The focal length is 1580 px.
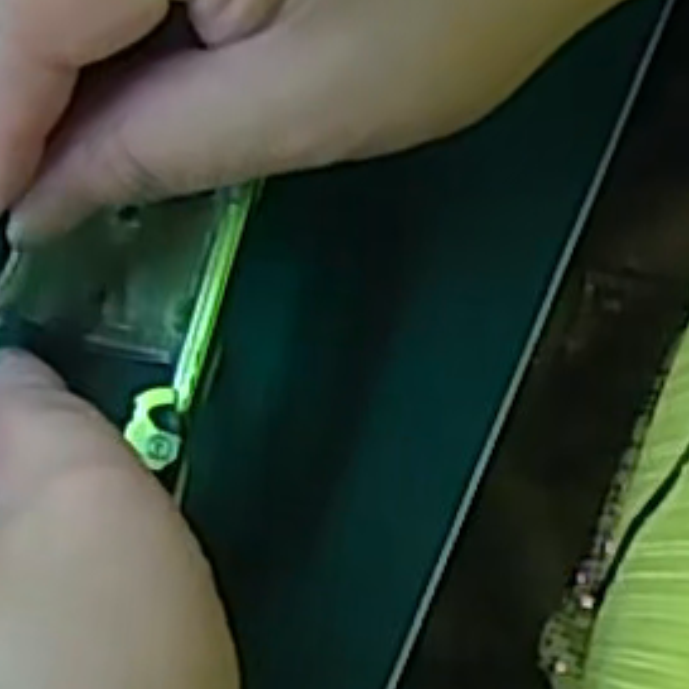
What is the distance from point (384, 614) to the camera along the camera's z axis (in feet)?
0.964

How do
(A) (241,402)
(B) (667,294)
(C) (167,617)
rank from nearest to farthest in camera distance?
(C) (167,617) < (A) (241,402) < (B) (667,294)

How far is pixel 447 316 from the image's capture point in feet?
0.999

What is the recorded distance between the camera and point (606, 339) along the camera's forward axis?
0.357 meters

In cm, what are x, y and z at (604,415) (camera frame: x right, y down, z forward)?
(5.6, 1.5, 35.1)

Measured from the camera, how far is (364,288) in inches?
11.92

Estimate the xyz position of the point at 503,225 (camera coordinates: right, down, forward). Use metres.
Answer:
(0.030, -0.023, 0.305)

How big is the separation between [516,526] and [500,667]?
32 mm

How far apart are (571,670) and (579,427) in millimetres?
58

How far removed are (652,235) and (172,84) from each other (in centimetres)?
14.7

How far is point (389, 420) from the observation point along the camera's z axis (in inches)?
11.88

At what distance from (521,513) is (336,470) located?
71mm

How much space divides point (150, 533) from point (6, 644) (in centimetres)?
2.9

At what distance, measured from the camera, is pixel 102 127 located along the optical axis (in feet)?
0.827

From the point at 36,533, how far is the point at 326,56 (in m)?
0.082

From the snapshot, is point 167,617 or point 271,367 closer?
point 167,617

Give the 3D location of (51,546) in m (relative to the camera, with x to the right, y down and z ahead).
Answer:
(-0.039, 0.027, 0.210)

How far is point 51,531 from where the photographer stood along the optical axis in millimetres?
211

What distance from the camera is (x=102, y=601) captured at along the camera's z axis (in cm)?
20.6

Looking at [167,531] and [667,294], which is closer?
[167,531]

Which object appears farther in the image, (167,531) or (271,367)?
(271,367)

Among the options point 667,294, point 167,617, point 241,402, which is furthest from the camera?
point 667,294

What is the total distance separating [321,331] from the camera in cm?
30.1
